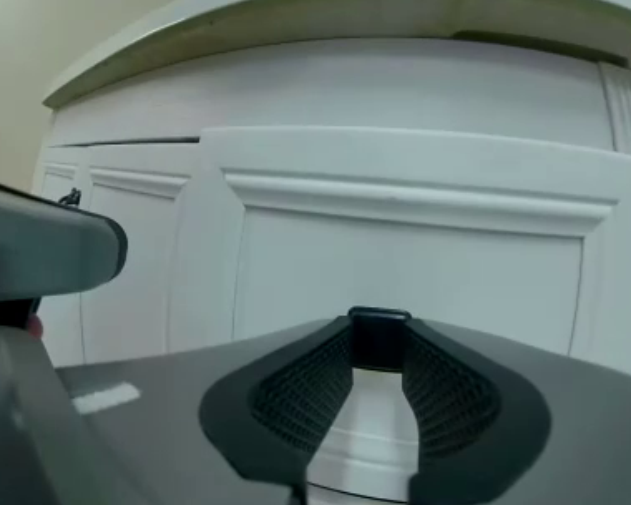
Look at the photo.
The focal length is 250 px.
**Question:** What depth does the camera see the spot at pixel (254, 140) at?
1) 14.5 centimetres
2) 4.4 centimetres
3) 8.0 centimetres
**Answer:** 1)

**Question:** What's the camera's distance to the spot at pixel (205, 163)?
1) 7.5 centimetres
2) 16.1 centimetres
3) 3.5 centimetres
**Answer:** 2)

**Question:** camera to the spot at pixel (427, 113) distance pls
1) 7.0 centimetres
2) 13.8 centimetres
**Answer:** 2)

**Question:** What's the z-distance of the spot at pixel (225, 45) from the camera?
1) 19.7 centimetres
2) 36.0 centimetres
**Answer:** 1)

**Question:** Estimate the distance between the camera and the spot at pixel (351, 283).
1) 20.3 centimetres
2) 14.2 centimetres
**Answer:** 2)

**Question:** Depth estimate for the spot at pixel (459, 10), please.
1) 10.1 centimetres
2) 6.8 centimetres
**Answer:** 1)

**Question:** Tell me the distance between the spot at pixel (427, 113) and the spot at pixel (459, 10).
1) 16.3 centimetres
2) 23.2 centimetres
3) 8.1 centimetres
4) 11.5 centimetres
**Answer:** 3)

